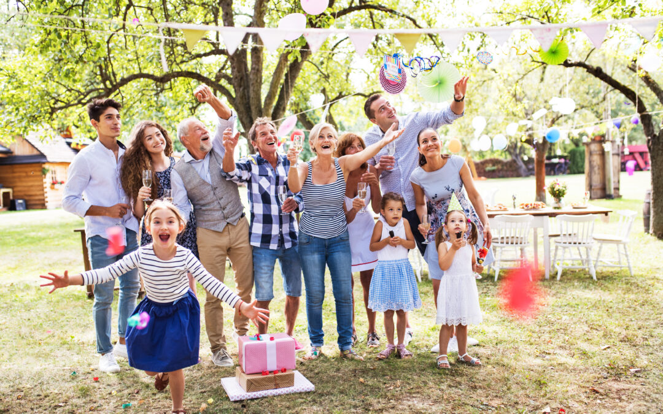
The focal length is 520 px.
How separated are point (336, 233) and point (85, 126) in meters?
9.11

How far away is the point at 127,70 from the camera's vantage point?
11.2 m

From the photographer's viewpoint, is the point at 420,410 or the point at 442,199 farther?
the point at 442,199

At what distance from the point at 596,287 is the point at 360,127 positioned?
26.8m

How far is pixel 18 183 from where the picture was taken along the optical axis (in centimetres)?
2617

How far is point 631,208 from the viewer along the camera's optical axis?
14031mm

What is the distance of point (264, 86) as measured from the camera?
18.6m

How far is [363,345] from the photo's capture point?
4426 mm

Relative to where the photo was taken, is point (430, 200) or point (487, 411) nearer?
point (487, 411)

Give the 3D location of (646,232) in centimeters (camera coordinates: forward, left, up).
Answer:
(1023, -618, -51)

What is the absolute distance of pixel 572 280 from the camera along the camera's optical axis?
6832mm

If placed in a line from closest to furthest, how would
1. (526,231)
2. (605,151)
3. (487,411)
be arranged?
(487,411), (526,231), (605,151)

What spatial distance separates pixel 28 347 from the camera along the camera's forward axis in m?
4.63

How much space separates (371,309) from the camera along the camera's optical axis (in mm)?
4117

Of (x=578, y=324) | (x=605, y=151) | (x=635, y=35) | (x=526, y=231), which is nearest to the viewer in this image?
(x=578, y=324)

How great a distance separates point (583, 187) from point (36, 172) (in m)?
25.4

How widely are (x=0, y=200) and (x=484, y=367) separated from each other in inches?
1079

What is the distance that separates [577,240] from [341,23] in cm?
684

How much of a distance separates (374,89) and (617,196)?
9.53 metres

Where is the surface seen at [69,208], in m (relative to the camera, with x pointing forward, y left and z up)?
(3.72, 1.87, -0.01)

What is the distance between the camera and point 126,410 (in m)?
3.22

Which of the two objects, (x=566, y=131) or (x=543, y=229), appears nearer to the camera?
(x=543, y=229)

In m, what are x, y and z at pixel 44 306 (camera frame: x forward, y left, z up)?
(6.27, 3.44, -1.19)
